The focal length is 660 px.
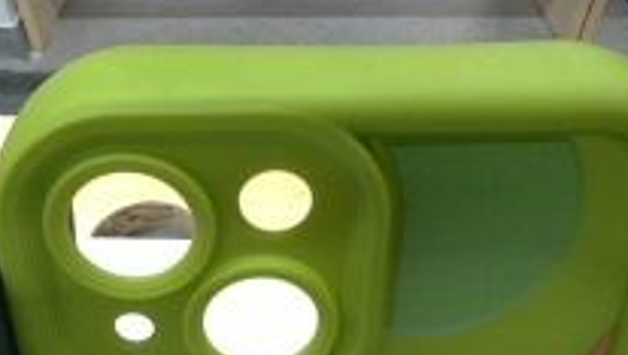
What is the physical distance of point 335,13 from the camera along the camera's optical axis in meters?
1.56

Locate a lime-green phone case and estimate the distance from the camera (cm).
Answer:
[359,304], 7.3 cm

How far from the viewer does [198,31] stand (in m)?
1.49

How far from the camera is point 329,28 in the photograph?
4.976 ft

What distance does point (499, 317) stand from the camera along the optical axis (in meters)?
0.08

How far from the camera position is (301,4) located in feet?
5.20

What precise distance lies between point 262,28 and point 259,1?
122 millimetres

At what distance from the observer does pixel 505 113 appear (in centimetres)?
6.5

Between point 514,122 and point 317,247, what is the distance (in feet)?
0.08

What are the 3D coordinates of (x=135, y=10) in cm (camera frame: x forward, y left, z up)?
(155.5, 43.2, 40.2)

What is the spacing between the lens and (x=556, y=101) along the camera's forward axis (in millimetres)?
65

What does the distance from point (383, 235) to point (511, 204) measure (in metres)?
0.01

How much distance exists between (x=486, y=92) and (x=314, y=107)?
0.02 m

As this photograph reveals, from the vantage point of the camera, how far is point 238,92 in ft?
0.21

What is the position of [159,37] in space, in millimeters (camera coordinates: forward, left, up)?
(1476, 353, 318)
